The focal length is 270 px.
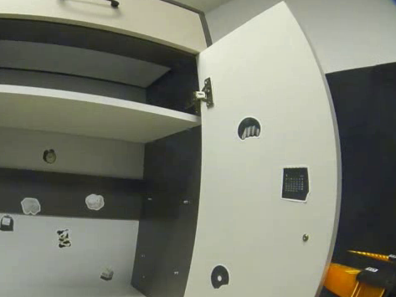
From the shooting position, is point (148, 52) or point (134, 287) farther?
point (134, 287)

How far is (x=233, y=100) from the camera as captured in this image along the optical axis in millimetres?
427

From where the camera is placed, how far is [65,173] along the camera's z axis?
564 mm

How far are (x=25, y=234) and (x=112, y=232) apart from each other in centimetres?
21.7

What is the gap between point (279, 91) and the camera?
1.153 feet

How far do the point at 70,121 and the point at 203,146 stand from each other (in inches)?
10.50

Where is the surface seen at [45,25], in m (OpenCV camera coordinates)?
(-0.223, -0.253, 0.364)

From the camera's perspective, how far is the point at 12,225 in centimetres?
46.4

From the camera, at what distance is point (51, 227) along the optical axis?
51.9 centimetres

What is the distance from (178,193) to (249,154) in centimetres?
20.7

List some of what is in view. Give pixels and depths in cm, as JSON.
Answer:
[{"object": "cabinet", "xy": [47, 218], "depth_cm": 51.7}]

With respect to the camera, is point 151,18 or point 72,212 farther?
point 72,212

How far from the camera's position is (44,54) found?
480 millimetres

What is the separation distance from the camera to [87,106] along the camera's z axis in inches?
16.18

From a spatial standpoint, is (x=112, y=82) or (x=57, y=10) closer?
(x=57, y=10)

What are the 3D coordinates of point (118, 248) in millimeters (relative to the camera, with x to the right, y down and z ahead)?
(-187, 285, 609)

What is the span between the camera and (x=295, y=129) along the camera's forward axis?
1.062 feet

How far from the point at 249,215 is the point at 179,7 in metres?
0.466
